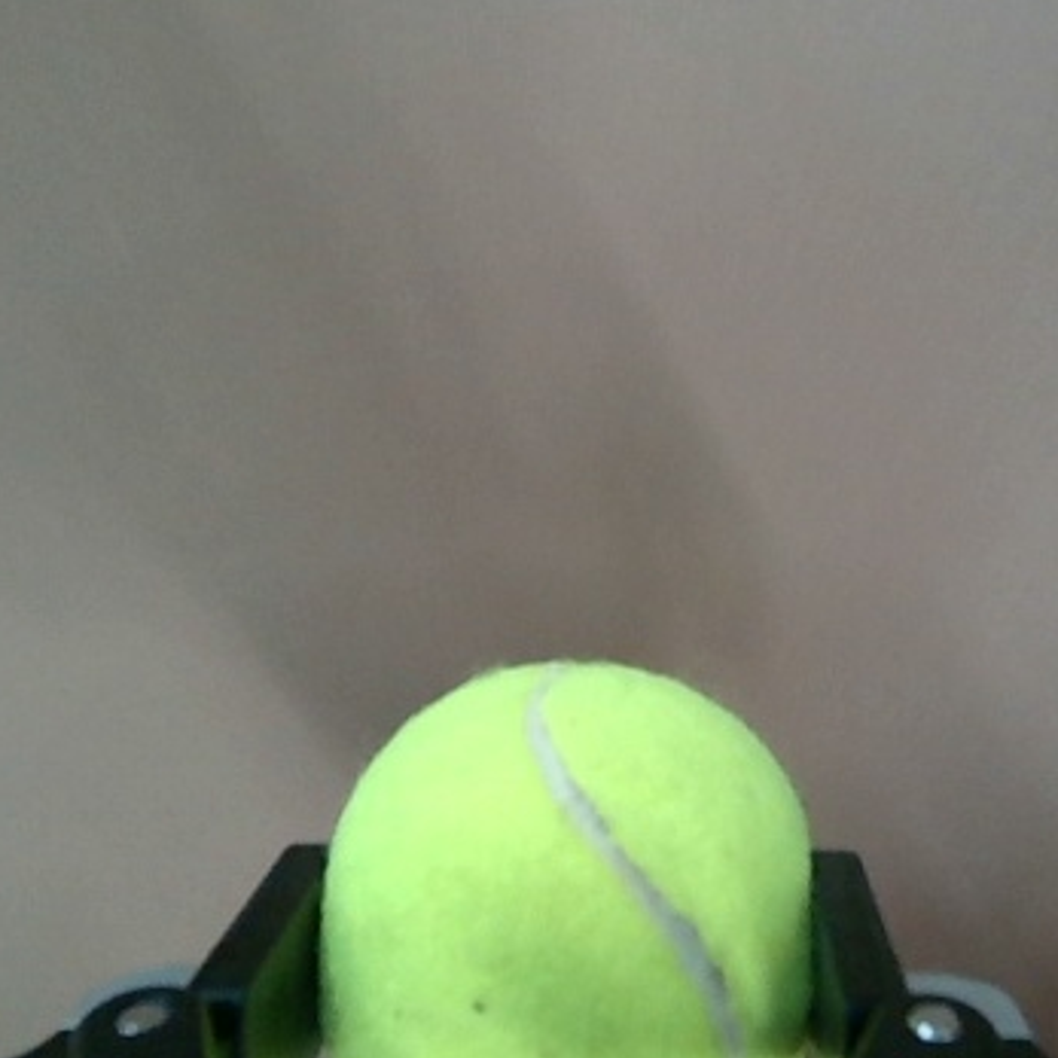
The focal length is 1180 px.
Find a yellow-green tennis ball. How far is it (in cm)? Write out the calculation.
Position in the image: (571, 870)
Edge pixels: (324, 934), (809, 934)
Size in the image = 809 - 324 = 485 px
Physical size ~ 5.6 cm
Depth = focal length * physical size / size in the image = 1180 * 5.6 / 485 = 13.6 cm
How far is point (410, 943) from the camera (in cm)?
13.0
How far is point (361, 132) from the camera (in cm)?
17.3
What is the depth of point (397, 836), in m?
0.137
